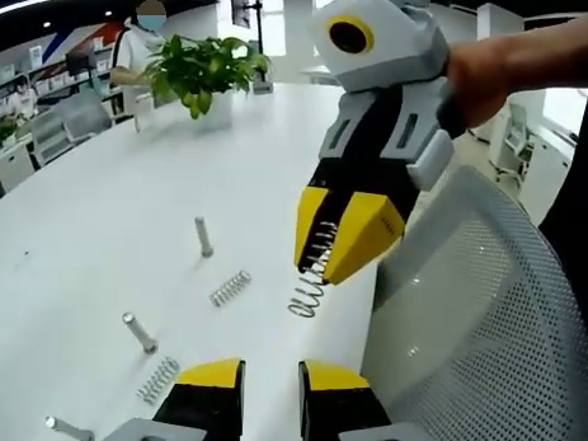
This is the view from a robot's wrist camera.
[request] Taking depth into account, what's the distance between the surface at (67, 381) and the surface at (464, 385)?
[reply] 0.387 m.
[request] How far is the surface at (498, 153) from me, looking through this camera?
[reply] 2.509 m.
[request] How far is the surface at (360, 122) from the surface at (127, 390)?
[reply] 0.301 m.
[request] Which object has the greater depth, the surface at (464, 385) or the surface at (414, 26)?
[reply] The surface at (464, 385).
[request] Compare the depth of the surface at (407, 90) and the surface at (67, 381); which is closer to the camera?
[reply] The surface at (407, 90).
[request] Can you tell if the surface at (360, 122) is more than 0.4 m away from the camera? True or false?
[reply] False.
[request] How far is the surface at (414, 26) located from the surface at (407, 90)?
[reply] 0.043 m.
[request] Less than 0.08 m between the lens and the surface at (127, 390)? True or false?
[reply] False.
